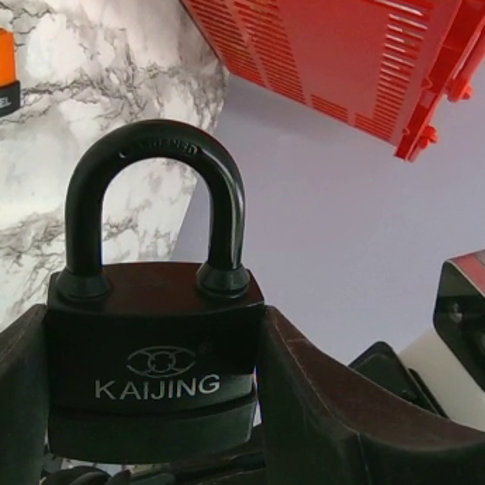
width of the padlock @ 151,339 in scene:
5 centimetres
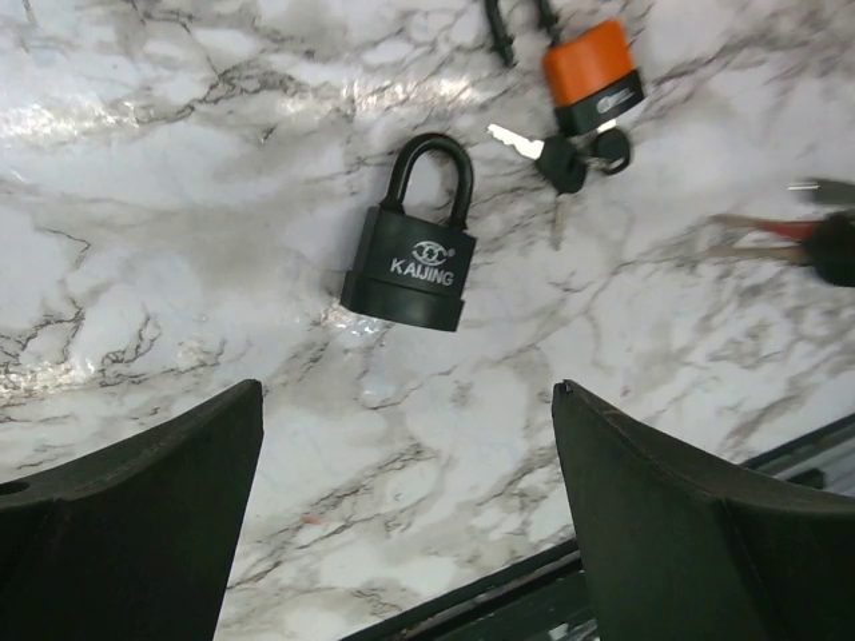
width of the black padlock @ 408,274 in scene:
5 centimetres
